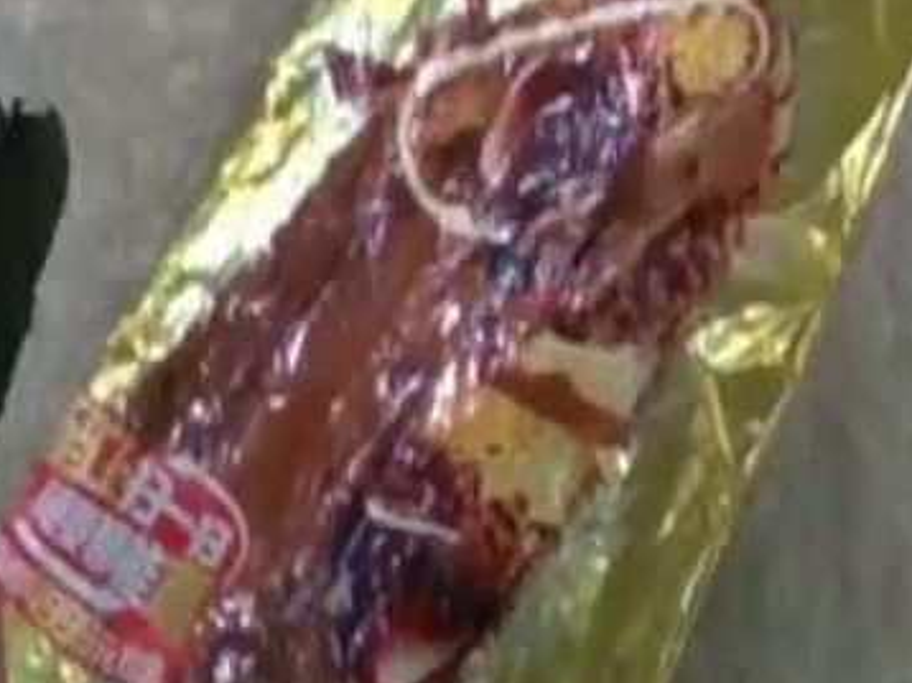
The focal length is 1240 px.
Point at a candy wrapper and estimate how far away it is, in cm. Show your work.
Position in the image: (299, 663)
Edge pixels: (237, 142), (770, 425)
Apparent size = sqrt((770 - 237)**2 + (425 - 142)**2) = 603 px
True size ~ 7.3 cm
Depth = focal length * true size / apparent size = 1240 * 7.3 / 603 = 15.0 cm
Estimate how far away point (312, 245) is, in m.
0.158
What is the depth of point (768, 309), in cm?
14.9
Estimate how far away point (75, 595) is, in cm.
14.7
